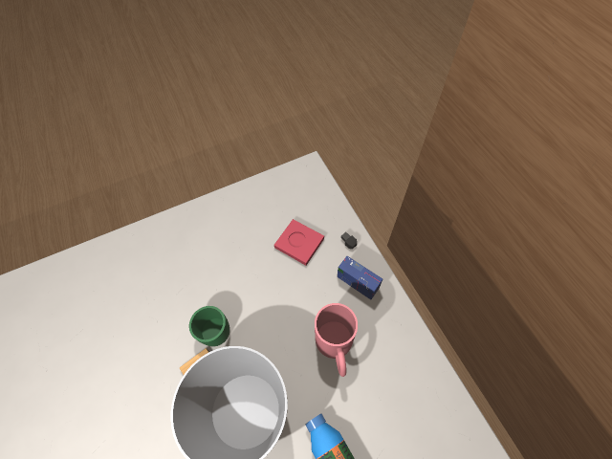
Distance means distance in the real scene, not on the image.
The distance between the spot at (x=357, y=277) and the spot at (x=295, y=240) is 15 cm.
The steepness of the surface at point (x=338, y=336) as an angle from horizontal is 0 degrees.
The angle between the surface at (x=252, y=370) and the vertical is 13 degrees.
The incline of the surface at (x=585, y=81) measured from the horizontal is 90 degrees.
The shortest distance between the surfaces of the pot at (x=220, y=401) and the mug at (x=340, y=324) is 8 cm.
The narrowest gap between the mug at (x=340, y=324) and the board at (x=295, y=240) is 11 cm.
